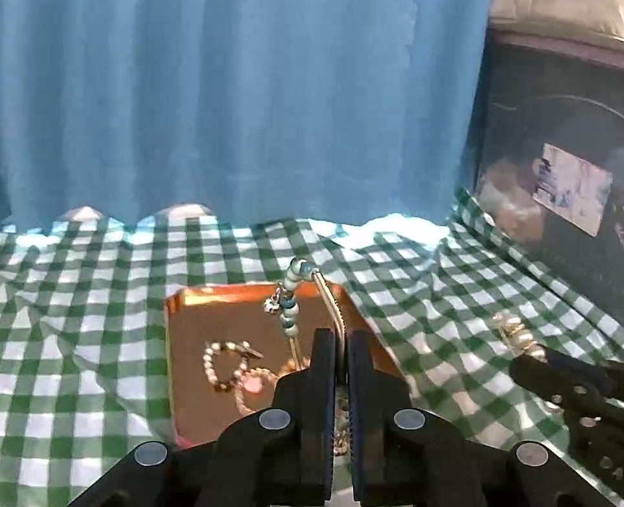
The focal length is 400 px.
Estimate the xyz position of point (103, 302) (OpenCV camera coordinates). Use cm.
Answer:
(-28.7, 6.9, 49.3)

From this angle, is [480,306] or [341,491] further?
[480,306]

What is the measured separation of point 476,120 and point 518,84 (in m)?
0.14

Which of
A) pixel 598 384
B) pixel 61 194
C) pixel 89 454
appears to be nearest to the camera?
pixel 598 384

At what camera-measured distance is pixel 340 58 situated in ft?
1.91

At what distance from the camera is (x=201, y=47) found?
571 millimetres

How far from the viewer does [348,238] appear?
74.2 cm

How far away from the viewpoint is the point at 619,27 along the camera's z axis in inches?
13.00

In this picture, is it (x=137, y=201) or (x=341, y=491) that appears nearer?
(x=341, y=491)

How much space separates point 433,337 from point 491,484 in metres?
0.47

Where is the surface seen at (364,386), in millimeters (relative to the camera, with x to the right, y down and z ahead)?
(12, 32, 92)

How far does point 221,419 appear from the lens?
0.37 meters

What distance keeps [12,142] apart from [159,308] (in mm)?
379

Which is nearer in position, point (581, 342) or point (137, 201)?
point (581, 342)

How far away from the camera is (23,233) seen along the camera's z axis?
1.928 ft

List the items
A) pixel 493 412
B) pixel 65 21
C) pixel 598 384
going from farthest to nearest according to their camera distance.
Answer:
pixel 65 21
pixel 493 412
pixel 598 384

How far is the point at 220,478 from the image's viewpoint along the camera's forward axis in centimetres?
6.1

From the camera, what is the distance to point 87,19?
48.3 cm

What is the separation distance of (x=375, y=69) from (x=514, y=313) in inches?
17.81

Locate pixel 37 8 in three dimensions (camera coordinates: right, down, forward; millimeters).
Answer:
(-433, -366, 417)

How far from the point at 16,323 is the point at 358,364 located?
0.53 m

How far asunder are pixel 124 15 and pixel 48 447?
0.57 m

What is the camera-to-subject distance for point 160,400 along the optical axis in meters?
0.38
